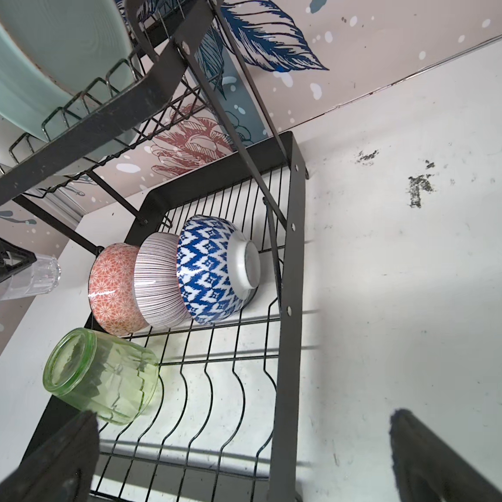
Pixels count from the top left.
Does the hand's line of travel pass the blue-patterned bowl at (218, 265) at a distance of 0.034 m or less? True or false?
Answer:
false
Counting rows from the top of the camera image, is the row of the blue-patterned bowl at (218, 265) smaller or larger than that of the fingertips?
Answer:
smaller
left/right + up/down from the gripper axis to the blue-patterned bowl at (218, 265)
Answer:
left by 0.022 m, down by 0.046 m
